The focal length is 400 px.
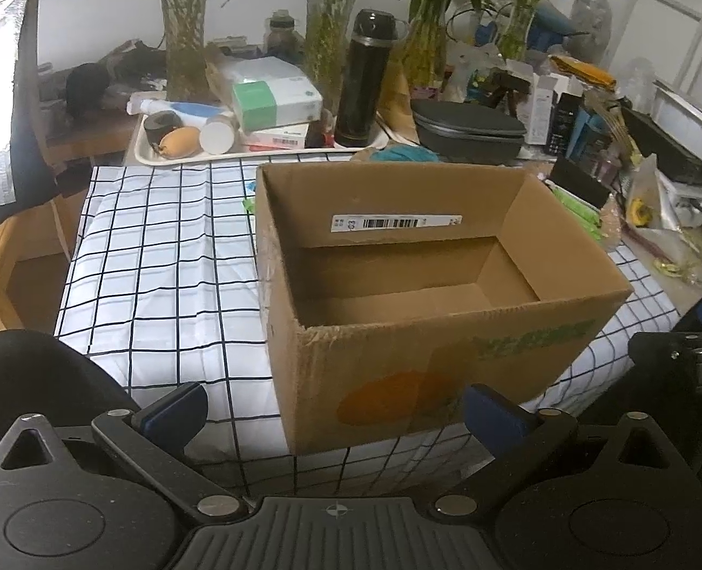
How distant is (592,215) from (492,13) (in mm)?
910

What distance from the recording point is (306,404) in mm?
235

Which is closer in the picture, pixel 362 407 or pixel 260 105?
pixel 362 407

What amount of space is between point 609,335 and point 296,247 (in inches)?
16.93

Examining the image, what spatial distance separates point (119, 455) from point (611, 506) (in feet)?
0.319

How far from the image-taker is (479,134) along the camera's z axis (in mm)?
638

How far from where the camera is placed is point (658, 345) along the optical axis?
0.168 meters

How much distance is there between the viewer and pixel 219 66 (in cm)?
65.4

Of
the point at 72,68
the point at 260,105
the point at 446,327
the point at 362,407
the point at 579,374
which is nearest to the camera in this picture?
the point at 446,327

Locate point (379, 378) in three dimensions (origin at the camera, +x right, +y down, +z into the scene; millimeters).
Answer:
(17, 55, 232)

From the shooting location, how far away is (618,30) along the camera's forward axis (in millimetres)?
1002

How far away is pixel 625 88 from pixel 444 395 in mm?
1057

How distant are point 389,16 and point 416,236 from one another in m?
0.388

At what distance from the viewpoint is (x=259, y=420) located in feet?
1.056

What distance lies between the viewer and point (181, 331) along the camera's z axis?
1.201ft

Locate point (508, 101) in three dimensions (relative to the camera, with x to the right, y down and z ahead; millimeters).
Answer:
(350, -407, 770)

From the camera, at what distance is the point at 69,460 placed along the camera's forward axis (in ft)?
0.199

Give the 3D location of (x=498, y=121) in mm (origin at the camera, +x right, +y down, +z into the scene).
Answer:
(281, -311, 677)

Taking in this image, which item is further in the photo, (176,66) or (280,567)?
(176,66)

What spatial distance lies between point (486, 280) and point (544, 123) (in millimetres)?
543

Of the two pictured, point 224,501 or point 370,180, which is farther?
point 370,180

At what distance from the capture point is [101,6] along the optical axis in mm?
791

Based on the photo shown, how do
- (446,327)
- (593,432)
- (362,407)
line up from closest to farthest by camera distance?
(593,432) < (446,327) < (362,407)
